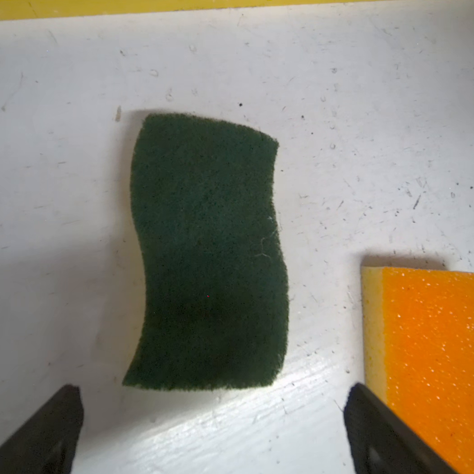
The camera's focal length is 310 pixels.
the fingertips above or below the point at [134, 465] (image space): above
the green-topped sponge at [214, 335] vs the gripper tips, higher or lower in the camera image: higher
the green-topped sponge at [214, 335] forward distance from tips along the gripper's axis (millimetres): 36
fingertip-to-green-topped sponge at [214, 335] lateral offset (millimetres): right by 3
